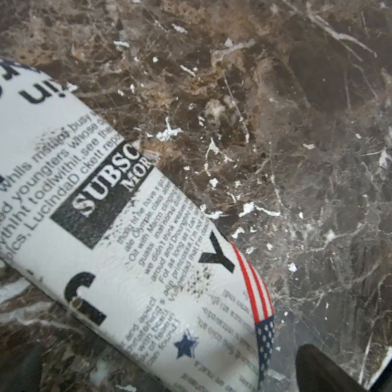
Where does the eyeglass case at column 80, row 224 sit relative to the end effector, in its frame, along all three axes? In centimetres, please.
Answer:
Left by 2.7 centimeters, then up by 4.9 centimeters, then forward by 0.8 centimeters.
